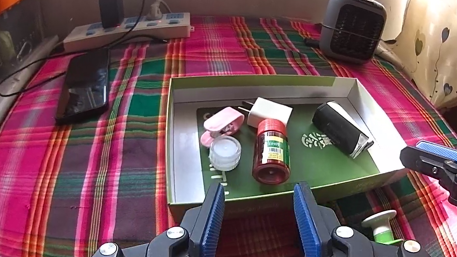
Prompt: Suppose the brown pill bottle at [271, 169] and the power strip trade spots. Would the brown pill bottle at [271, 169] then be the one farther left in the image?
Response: yes

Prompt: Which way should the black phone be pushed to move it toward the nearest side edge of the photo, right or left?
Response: left

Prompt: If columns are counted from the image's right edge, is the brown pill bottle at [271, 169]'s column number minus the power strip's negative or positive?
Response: negative

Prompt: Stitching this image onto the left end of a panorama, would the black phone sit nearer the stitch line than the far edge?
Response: no

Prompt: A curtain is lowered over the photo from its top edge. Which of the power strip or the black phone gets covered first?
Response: the power strip

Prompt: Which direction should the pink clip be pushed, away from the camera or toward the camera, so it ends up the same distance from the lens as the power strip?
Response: away from the camera

